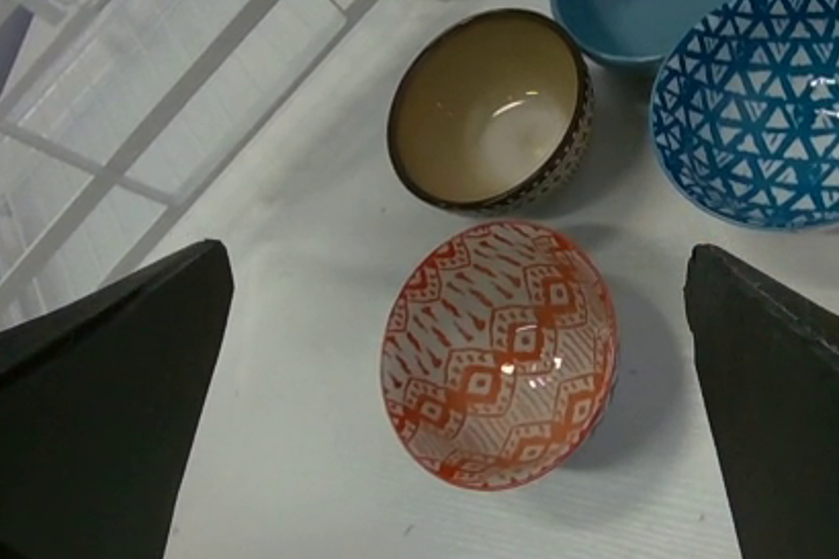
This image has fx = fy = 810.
Q1. Straight-line distance from the fingertips of the gripper to the salmon floral bowl near (502, 332): at most 500 mm? Write 1 for yes and 0 for no.
A1. 1

Q2. Do the gripper's fingertips sit within 500 mm of the blue patterned bowl near (803, 97), measured in a straight line? Write 1 for yes and 0 for no.
A2. 1

